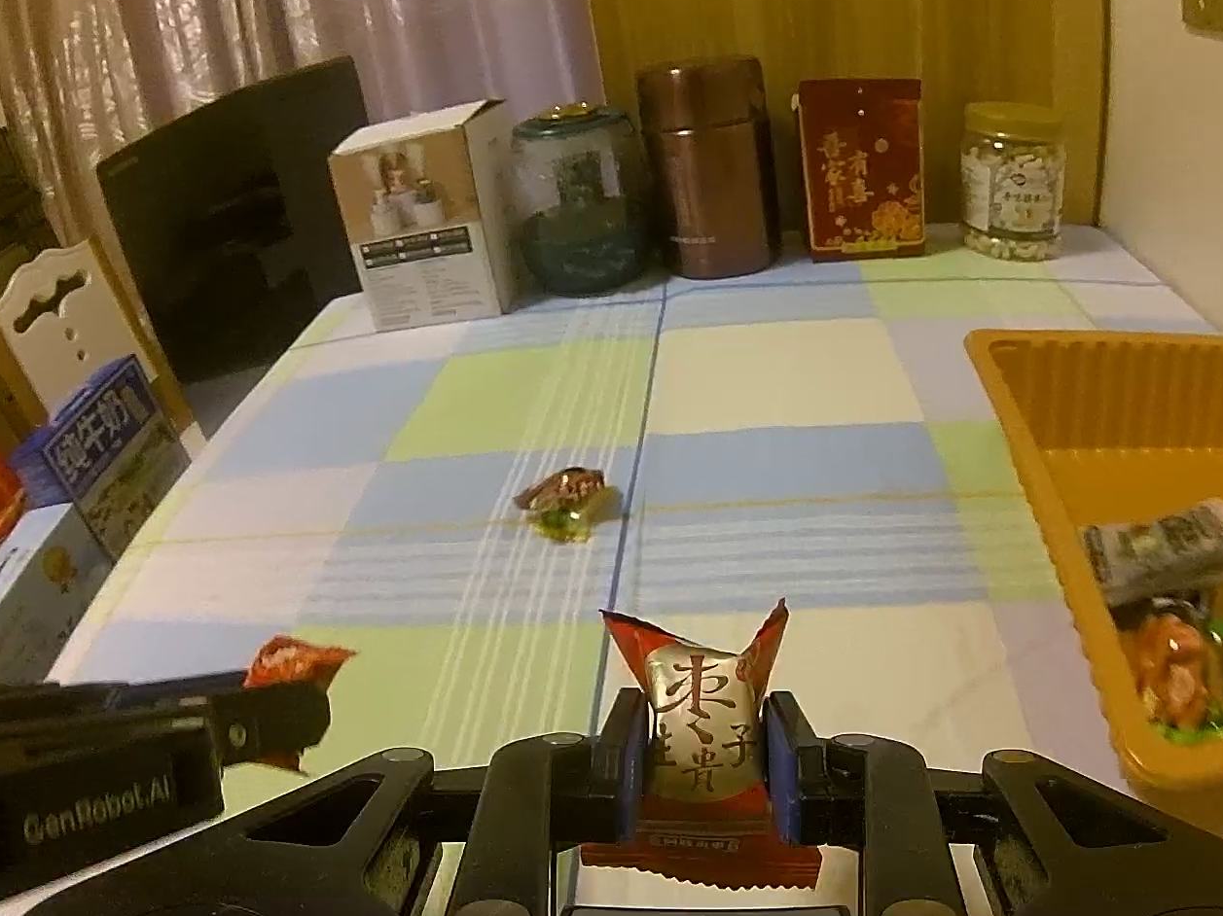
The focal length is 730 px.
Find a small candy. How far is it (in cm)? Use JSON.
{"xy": [568, 499], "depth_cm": 38.1}
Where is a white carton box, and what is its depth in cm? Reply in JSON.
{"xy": [422, 183], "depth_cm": 53.0}
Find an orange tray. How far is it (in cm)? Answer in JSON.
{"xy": [1114, 425], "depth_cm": 37.0}
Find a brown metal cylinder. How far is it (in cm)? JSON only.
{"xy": [703, 109], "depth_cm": 52.8}
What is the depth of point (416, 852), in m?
0.076
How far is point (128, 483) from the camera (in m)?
0.752
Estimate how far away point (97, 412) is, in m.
0.696
